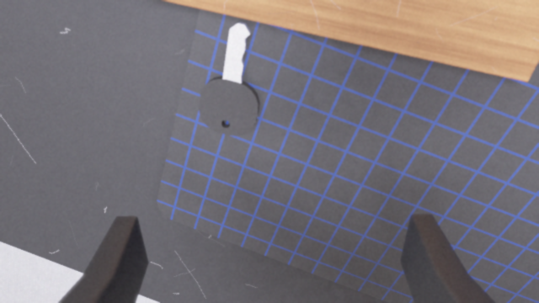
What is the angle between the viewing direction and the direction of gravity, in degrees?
32°.
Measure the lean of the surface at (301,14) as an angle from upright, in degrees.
90°.
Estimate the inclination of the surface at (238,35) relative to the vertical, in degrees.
90°.
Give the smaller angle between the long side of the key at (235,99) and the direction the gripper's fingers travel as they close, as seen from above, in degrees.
78°.
